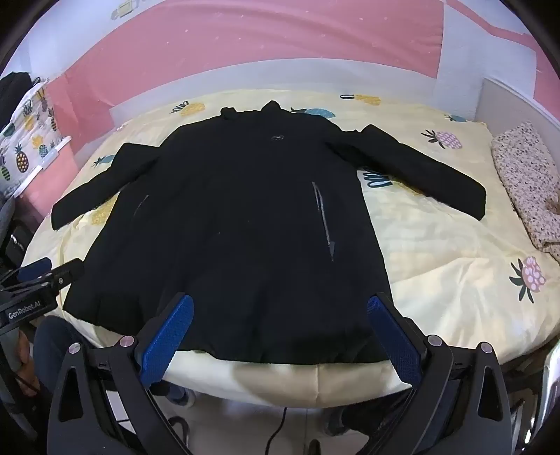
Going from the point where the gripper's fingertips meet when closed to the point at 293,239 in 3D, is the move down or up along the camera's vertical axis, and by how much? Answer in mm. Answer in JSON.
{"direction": "up", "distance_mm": 32}

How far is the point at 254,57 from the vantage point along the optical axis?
0.669m

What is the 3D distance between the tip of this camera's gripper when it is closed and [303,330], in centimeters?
9.6

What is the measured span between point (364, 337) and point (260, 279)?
0.127 metres

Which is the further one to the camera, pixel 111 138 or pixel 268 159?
pixel 111 138

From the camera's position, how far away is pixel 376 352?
18.3cm

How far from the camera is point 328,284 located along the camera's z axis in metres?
0.238

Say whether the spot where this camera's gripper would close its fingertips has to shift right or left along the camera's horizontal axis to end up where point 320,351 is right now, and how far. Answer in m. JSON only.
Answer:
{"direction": "right", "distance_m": 0.040}

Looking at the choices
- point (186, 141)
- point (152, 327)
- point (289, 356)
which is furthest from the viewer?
point (186, 141)

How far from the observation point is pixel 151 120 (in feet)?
2.216

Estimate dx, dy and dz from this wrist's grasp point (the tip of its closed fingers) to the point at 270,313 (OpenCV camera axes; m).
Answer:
(-0.011, 0.042, 0.080)

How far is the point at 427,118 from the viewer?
26.91 inches

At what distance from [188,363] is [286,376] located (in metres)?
0.116

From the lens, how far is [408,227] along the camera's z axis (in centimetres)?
33.3

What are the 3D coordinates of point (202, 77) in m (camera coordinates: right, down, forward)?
(-0.336, -0.691, 0.713)

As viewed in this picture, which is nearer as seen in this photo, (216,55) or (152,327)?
(152,327)

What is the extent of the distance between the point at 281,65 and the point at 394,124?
20.38 inches

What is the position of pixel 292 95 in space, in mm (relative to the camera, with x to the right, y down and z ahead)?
(54, -595, 777)

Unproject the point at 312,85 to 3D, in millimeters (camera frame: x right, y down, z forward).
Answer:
(145, -652, 769)

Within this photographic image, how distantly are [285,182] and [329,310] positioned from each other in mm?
209

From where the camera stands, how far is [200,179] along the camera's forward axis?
35.6 centimetres

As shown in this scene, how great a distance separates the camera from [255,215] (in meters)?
0.291

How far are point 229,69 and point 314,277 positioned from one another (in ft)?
3.000

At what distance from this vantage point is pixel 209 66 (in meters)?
0.679

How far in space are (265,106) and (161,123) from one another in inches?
16.31

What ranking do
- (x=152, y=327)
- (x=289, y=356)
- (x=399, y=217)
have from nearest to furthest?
(x=152, y=327) → (x=289, y=356) → (x=399, y=217)

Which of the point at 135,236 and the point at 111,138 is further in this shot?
the point at 111,138
